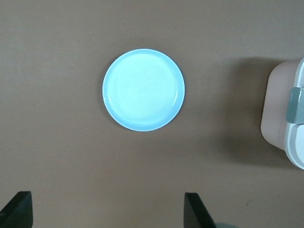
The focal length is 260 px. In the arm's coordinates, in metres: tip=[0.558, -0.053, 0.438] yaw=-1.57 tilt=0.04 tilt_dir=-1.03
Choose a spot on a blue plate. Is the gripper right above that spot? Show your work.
Blue plate: pixel (143, 89)
Where the gripper would land: (113, 123)
Offset right in the image: about 0.070 m
Offset up in the image: about 0.077 m
Image right, in the arm's axes = (cos(yaw), sin(yaw)) = (cos(-1.57), sin(-1.57)) = (0.001, -1.000)
Image up, in the arm's axes = (-sin(yaw), cos(yaw)) = (1.000, 0.001)
Move = offset right * image right + offset up * image up = 0.070 * (0.001, -1.000) + 0.077 * (1.000, 0.001) = (0.077, -0.070) m
New position = tip + move = (0.558, -0.053) + (0.077, -0.070) = (0.635, -0.123) m
Distance to move = sqrt(0.077^2 + (-0.070)^2) = 0.104 m
Lined up (within 0.02 m)? 0.104 >= 0.02, so no
